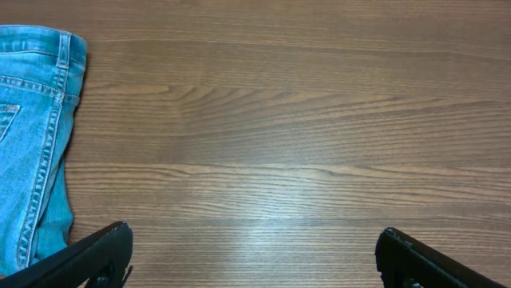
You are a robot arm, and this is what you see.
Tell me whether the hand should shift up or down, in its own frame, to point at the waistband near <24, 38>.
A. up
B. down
A
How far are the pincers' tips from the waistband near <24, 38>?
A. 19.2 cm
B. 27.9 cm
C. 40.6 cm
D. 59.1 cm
C
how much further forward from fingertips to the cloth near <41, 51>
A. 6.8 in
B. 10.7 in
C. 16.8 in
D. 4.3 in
B
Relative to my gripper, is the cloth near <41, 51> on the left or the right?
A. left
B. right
A
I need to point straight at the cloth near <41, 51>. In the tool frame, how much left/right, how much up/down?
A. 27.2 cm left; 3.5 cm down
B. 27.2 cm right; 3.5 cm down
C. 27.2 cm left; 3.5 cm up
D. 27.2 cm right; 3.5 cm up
C
